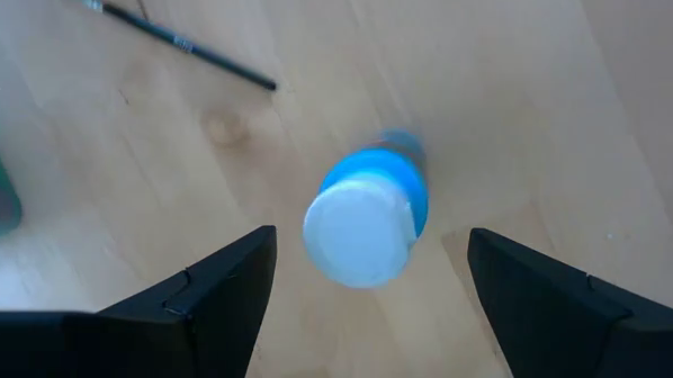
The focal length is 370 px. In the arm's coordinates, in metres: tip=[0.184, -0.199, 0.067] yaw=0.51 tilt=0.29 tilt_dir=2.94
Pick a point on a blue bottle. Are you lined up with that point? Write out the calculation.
Blue bottle: at (368, 214)
Spot straight below the gripper: (371, 242)
Offset right in the image ≈ 0.002 m
Offset up in the image ≈ 0.014 m
Image right, in the arm's axes = (cos(yaw), sin(yaw)) = (cos(0.51), sin(0.51)) = (0.873, 0.488)
Image up, in the arm's axes = (-sin(yaw), cos(yaw)) = (-0.488, 0.873)
Move = offset right × image right + offset up × image up = 0.002 × (0.873, 0.488) + 0.014 × (-0.488, 0.873) = (-0.005, 0.013) m
Goal = tip + move = (0.184, -0.199) + (-0.005, 0.013) = (0.179, -0.186) m
Length of the move = √((-0.005)² + 0.013²) = 0.014 m
Lined up (within 0.02 m)? 0.014 < 0.02, so yes
